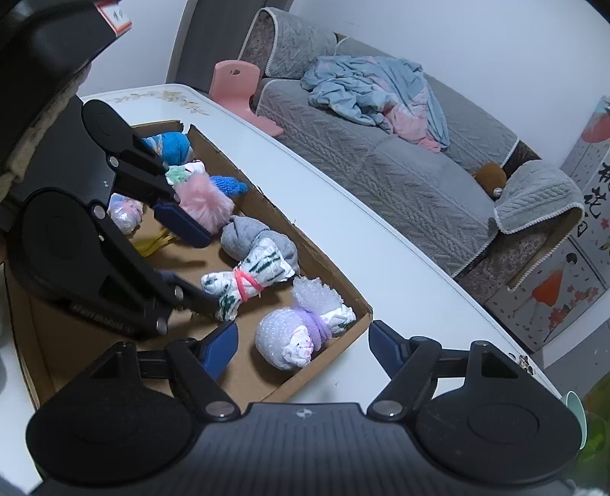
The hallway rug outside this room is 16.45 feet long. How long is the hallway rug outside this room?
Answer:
16.45 feet
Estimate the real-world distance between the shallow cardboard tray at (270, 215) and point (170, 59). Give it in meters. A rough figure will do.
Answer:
1.51
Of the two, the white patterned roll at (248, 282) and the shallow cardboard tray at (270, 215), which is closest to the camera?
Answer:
white patterned roll
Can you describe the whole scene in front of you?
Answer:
A cardboard box holding several small wrapped or tied bundles sits on a white table, with black gripper parts in the foreground. Behind the table is a grey sofa with a heap of blue and pink fabric on it. A small pink chair stands near the sofa.
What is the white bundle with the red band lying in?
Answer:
It is lying in a shallow cardboard box.
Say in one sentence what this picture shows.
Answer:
Black robot grippers are at a white table with a cardboard box of small cloth-like bundles, in a room with a grey sofa.
